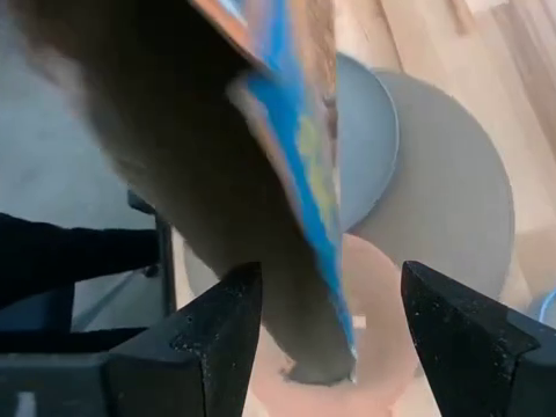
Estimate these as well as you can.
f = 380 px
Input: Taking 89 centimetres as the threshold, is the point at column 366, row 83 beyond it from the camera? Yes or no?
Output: no
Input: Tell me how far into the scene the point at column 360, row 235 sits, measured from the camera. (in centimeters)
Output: ~40.9 centimetres
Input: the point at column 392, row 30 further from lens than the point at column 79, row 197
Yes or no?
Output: no
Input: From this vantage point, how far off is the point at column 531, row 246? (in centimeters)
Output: ~34.7 centimetres
